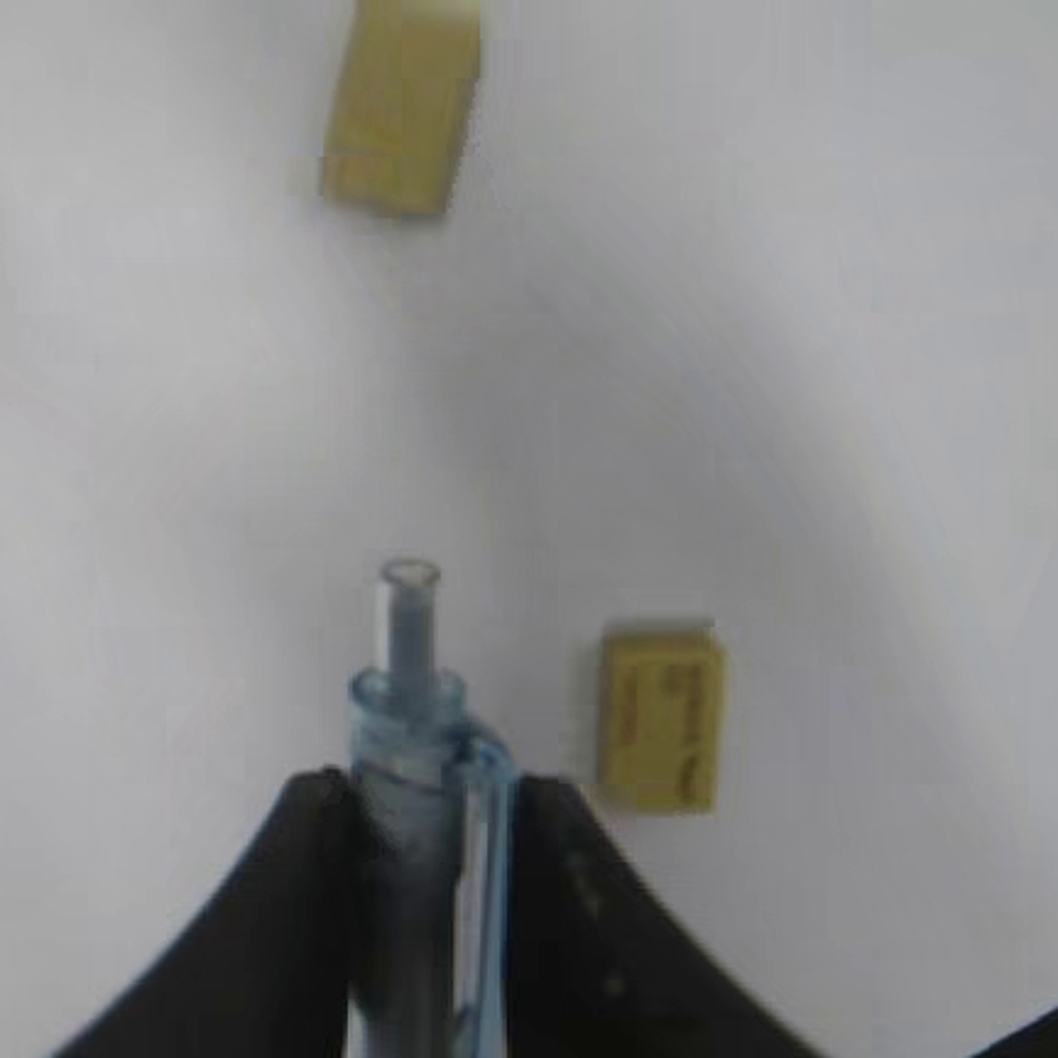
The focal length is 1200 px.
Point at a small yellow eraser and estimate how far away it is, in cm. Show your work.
Position in the image: (664, 674)
Opposite edges: (662, 630), (662, 811)
Apparent size = 811 - 630 = 181 px
Actual size ≈ 3.6 cm
Depth = focal length × actual size / apparent size = 1200 × 3.6 / 181 = 23.9 cm
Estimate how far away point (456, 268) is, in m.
0.234
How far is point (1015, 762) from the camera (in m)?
0.258
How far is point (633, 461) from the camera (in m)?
0.243
